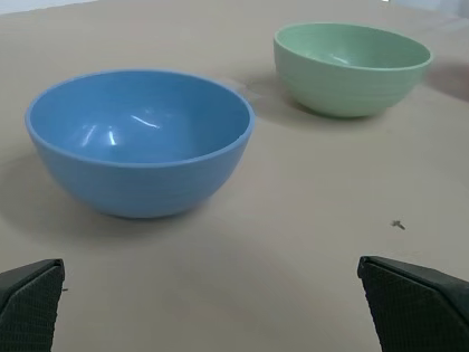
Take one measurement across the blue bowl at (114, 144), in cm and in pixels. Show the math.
True span ≈ 11.1 cm
Endpoints: (34, 144), (246, 144)
Span in pixels = 246 − 34 = 212 px
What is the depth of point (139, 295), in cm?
21.5
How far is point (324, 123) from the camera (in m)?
0.374
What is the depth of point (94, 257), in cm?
23.6
